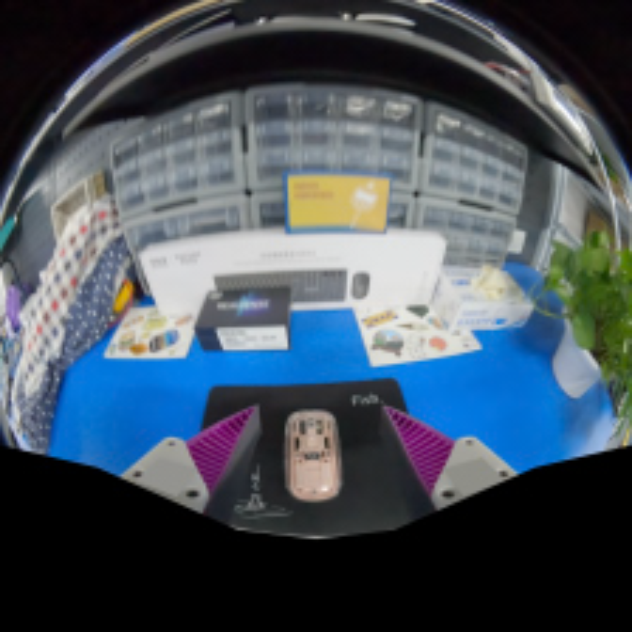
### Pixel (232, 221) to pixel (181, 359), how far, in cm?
Approximately 24.9 centimetres.

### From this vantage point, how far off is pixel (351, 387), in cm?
Approximately 31.6 centimetres.

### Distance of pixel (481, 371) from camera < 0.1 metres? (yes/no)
No.

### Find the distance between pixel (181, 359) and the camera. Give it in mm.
Approximately 354 millimetres.

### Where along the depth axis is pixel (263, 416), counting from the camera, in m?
Approximately 0.283 metres.

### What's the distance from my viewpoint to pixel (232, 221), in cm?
Approximately 39.2 centimetres.

